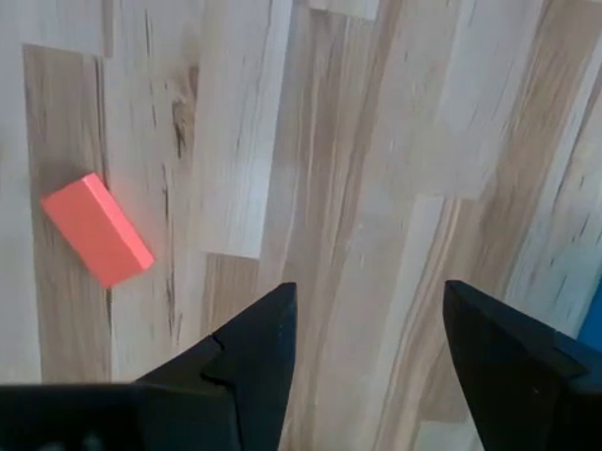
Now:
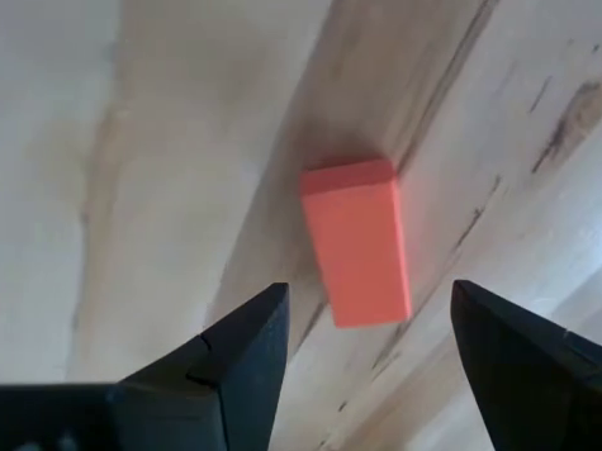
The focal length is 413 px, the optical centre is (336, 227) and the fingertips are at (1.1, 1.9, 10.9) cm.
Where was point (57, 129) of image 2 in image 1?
out of view
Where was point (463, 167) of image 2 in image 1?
[139, 165]
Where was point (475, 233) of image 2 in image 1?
[172, 205]
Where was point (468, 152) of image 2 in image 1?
[136, 156]
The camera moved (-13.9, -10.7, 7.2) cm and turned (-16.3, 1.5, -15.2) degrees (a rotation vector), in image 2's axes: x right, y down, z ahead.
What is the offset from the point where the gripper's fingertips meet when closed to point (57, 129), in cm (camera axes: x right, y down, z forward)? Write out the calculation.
Same point in image 1: out of view, so can't triangulate
Estimated depth ≈ 12.9 cm
Right of the camera = (x − centre x) × depth / focal length = (57 − 336) × 12.9 / 413 = -8.7 cm
Down from the camera = (y − centre y) × depth / focal length = (129 − 227) × 12.9 / 413 = -3.1 cm
Offset = (right, down, depth) − fingertips = (-8.7, -3.1, 12.9) − (1.1, 1.9, 10.9) = (-9.8, -5.0, 2.0) cm
Would the fingertips close on that exact spot? no
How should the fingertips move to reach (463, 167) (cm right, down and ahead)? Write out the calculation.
Same point in image 1: (139, 165)
Lens distortion: small
Without the rotation = (139, 165) rotated by (16.3, -1.5, 15.2) degrees = (146, -25)
Parallax in x = 146 − 463 = -317 px
Pixels from centre = 146 − 336 = -190 px
Depth = (focal length × move right − pixels from centre × move ahead) / parallax = (413 × (-13.9) − (-190) × 7.2) / (-317) = (-5740.7 − (-1368)) / (-317) = -4372.7 / (-317) = 13.8 cm
Right of the camera = (x − centre x) × depth / focal length = (463 − 336) × 13.8 / 413 = 4.2 cm
Down from the camera = (y − centre y) × depth / focal length = (167 − 227) × 13.8 / 413 = -2.0 cm
Offset = (right, down, depth) − fingertips = (4.2, -2.0, 13.8) − (1.1, 1.9, 10.9) = (3.1, -3.9, 2.9) cm
Would the fingertips close on that exact spot? no
